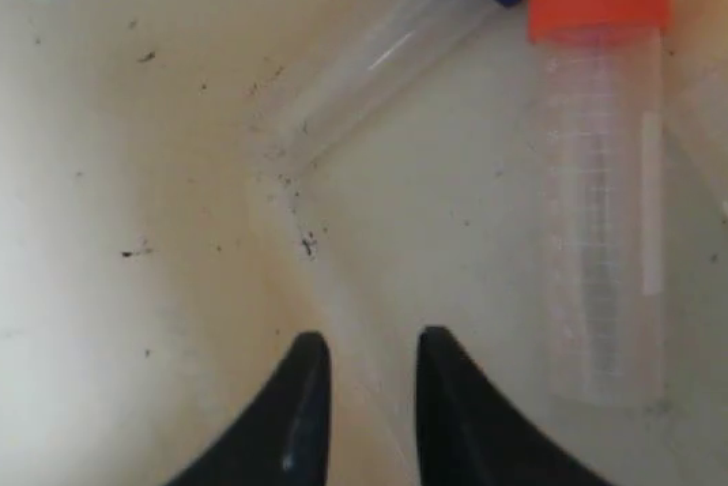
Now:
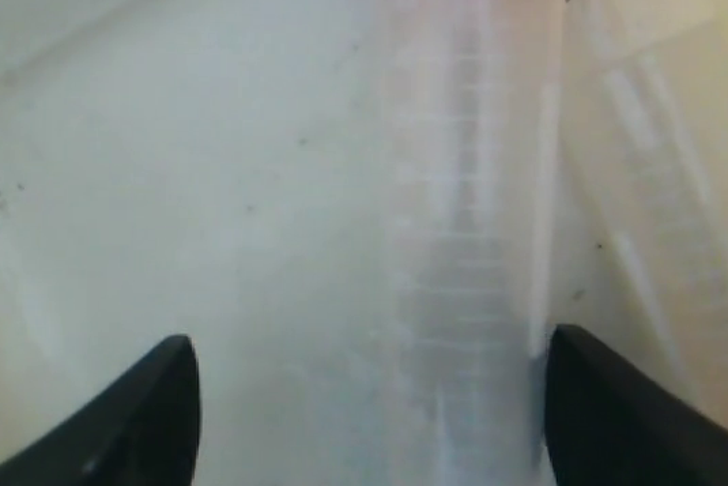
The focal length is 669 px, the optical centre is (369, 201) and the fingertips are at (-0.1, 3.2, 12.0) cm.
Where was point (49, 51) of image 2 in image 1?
[338, 142]
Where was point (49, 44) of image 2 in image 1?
[338, 138]
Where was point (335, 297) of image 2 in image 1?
[530, 276]
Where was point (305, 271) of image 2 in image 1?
[507, 261]
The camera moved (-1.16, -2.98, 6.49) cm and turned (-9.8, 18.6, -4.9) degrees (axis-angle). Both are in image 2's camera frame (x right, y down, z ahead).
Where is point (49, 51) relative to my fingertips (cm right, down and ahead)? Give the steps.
Match in image 1: (338, 142)
Lens distortion: small
Without the rotation = (338, 142) rotated by (9.8, -18.6, 4.9) degrees = (115, 1)
Parallax in x = 115 - 49 = 66 px
Pixels from centre = 115 - 369 = -254 px
Depth = (focal length · move right - pixels from centre · move ahead) / parallax = (669 · (-1.16) - (-254) · 6.49) / 66 = (-776.04 - (-1648.46)) / 66 = 872.42 / 66 = 13.2 cm
Right of the camera = (x - centre x) · depth / focal length = (49 - 369) · 13.2 / 669 = -6.3 cm
Down from the camera = (y - centre y) · depth / focal length = (51 - 201) · 13.2 / 669 = -3.0 cm
From the fingertips = (right, down, depth) - fingertips = (-6.3, -3.0, 13.2) - (-0.1, 3.2, 12.0) = (-6.2, -6.2, 1.2) cm
Between the fingers? no
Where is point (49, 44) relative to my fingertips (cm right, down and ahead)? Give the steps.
Match in image 1: (338, 138)
Lens distortion: small
Without the rotation = (338, 138) rotated by (9.8, -18.6, 4.9) degrees = (115, -3)
Parallax in x = 115 - 49 = 66 px
Pixels from centre = 115 - 369 = -254 px
Depth = (focal length · move right - pixels from centre · move ahead) / parallax = (669 · (-1.16) - (-254) · 6.49) / 66 = (-776.04 - (-1648.46)) / 66 = 872.42 / 66 = 13.2 cm
Right of the camera = (x - centre x) · depth / focal length = (49 - 369) · 13.2 / 669 = -6.3 cm
Down from the camera = (y - centre y) · depth / focal length = (44 - 201) · 13.2 / 669 = -3.1 cm
From the fingertips = (right, down, depth) - fingertips = (-6.3, -3.1, 13.2) - (-0.1, 3.2, 12.0) = (-6.2, -6.3, 1.2) cm
Between the fingers? no
